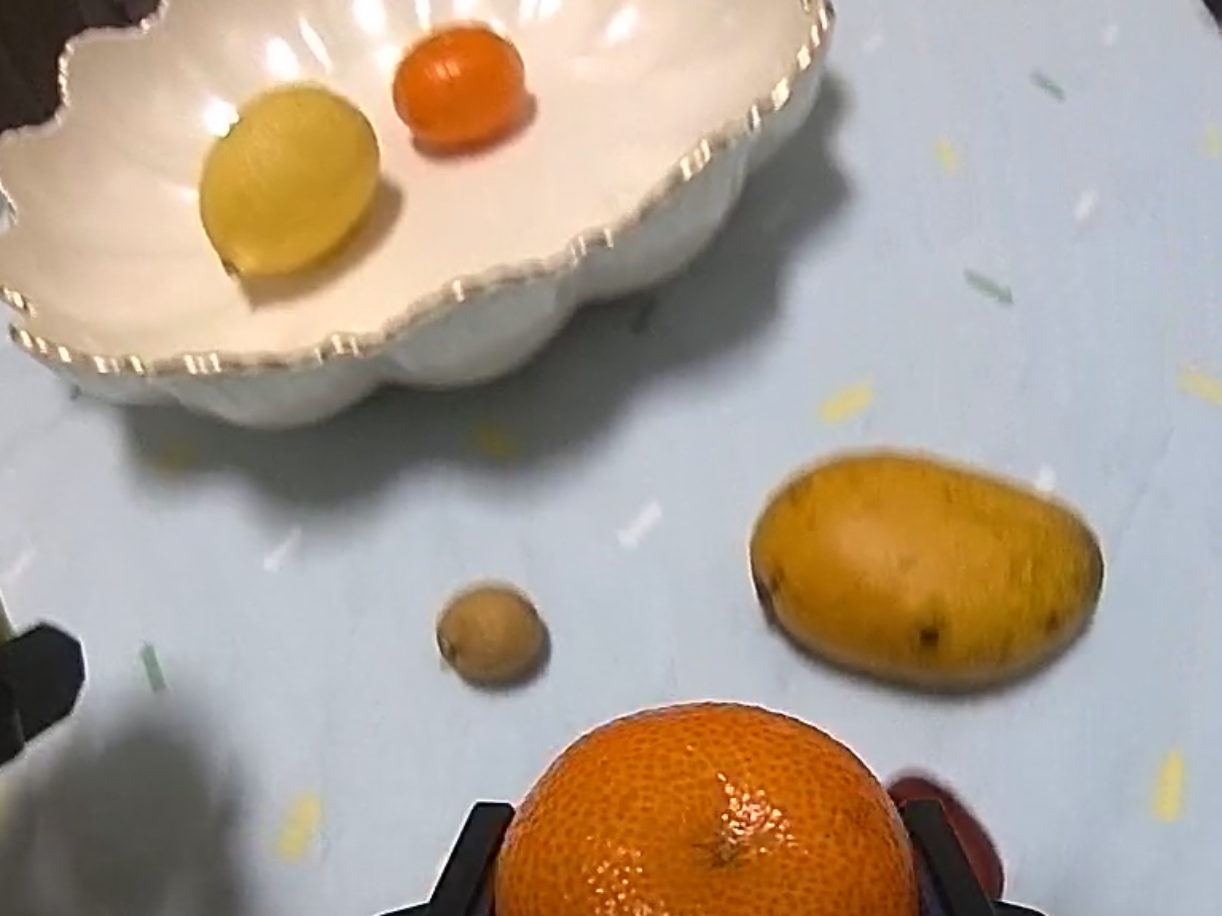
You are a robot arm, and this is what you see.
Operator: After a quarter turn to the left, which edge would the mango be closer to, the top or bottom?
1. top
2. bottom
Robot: 1
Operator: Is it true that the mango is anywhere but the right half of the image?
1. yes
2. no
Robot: 2
